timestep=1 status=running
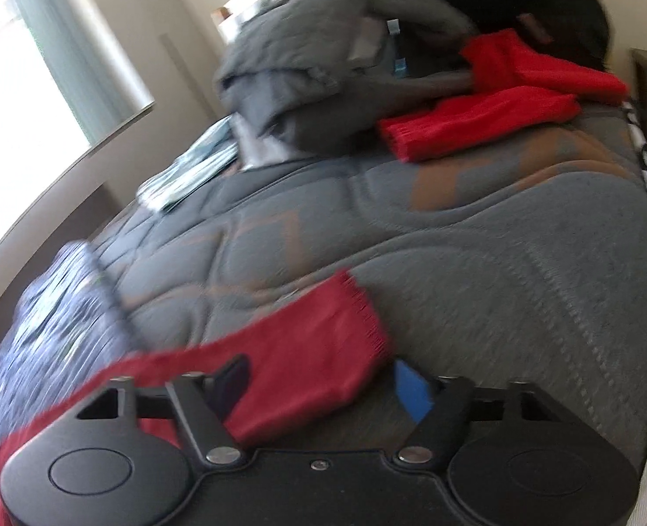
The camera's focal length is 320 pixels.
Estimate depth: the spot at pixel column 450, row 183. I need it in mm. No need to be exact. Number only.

268

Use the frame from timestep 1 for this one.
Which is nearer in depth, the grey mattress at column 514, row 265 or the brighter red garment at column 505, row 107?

grey mattress

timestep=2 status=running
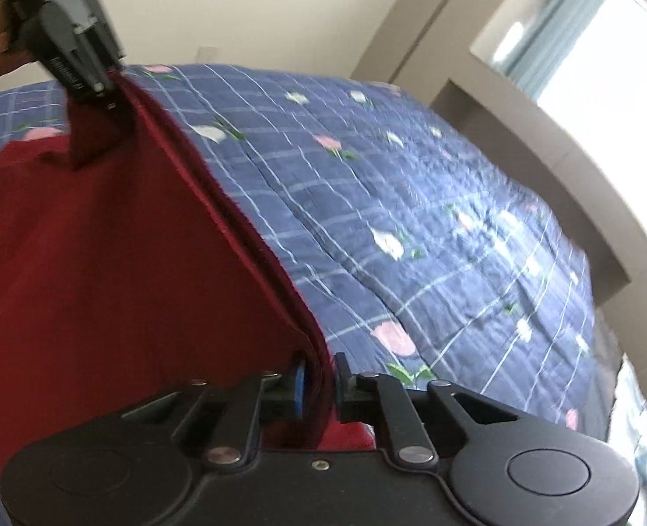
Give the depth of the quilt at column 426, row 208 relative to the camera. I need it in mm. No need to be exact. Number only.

553

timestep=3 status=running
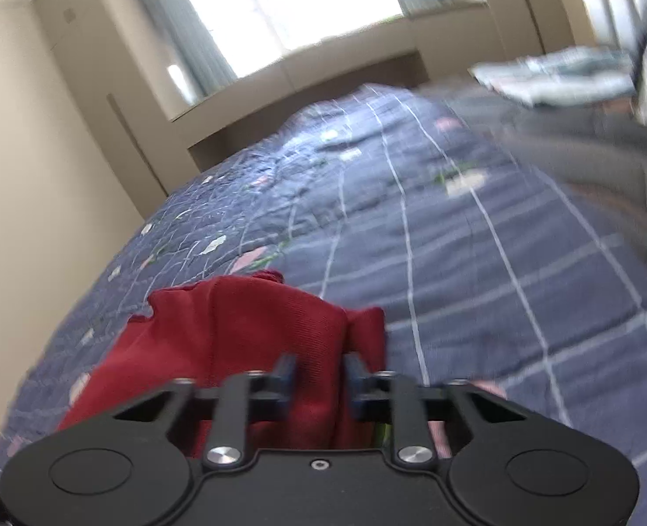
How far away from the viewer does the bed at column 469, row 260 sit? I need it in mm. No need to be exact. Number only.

213

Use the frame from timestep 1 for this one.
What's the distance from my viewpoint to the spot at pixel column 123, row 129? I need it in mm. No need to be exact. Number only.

1445

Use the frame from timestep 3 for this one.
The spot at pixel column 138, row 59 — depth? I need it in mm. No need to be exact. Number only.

1386

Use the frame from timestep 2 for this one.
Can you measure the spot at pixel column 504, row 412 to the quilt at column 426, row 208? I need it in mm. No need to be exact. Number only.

521

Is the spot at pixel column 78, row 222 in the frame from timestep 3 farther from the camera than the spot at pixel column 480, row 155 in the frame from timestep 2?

Yes

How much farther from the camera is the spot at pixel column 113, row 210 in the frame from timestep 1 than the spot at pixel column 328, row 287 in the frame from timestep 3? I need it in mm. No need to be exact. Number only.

1268

